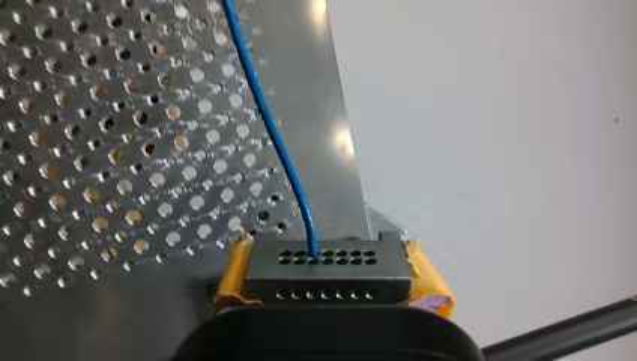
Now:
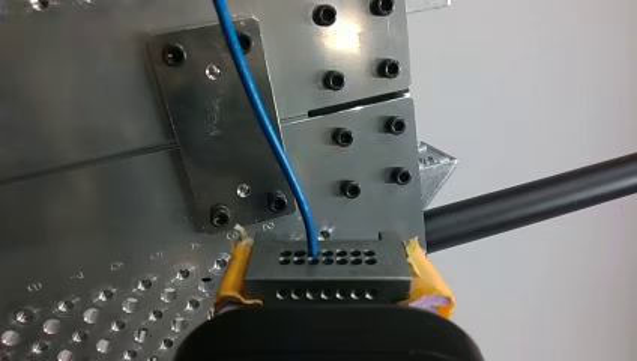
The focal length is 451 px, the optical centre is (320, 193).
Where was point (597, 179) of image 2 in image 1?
[548, 341]
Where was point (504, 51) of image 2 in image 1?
[454, 250]
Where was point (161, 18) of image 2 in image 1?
[206, 267]
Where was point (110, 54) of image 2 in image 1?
[172, 293]
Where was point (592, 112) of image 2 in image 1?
[535, 287]
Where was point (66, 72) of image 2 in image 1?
[142, 307]
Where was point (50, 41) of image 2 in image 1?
[133, 288]
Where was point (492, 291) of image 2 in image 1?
out of view
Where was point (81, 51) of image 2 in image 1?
[153, 293]
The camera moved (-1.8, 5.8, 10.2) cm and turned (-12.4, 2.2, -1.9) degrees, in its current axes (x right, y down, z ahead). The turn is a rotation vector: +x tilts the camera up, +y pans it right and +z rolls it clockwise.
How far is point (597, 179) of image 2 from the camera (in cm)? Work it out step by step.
Match in image 1: (548, 341)
Lens distortion: small
With the camera's turn undone = (548, 341) rotated by (12.4, -2.2, 1.9) degrees = (514, 244)
Shift in x = 514 - 597 = -83 px
Pixels from centre = 514 - 320 = 194 px
Depth = (focal length * move right - pixels from centre * move ahead) / shift = (451 * (-1.8) - 194 * 10.2) / (-83) = (-811.8 - 1978.8) / (-83) = -2790.6 / (-83) = 33.6 cm
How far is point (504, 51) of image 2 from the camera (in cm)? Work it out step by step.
Match in image 1: (454, 250)
Lens distortion: small
With the camera's turn undone = (454, 250) rotated by (12.4, -2.2, 1.9) degrees = (434, 156)
Shift in y = 156 - 51 = 105 px
Pixels from centre = 156 - 193 = -37 px
Depth = (focal length * move down - pixels from centre * move ahead) / shift = (451 * 5.8 - (-37) * 10.2) / 105 = (2615.8 - (-377.4)) / 105 = 2993.2 / 105 = 28.5 cm
